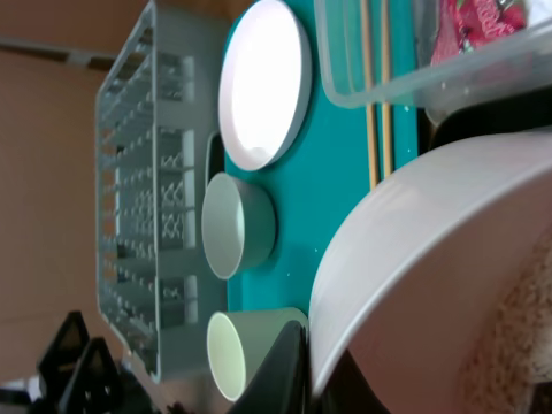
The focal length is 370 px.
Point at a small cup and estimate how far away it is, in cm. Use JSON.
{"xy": [234, 230], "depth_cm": 48.0}
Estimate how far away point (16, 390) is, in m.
0.44
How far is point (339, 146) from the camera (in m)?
0.34
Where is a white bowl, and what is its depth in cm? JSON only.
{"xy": [267, 67], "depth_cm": 42.4}
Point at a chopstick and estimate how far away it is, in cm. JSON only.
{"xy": [372, 122], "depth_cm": 29.7}
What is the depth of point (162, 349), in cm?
45.5
